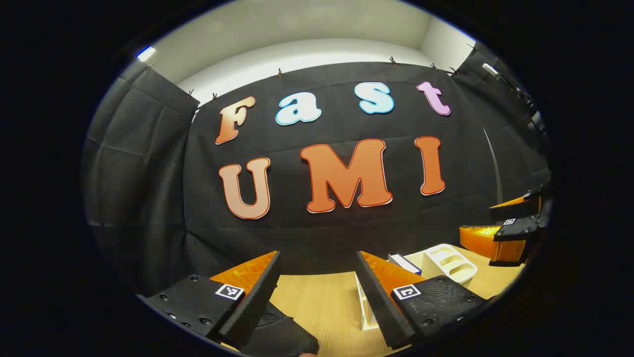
am i right that the point at (276, 74) is further from camera than the point at (397, 215)
Options: Yes | No
Yes
closer one? the point at (199, 186) / the point at (433, 193)
Options: the point at (433, 193) | the point at (199, 186)
the point at (433, 193)
The point at (375, 155) — depth?
Options: 38.4 cm | 67.7 cm
67.7 cm
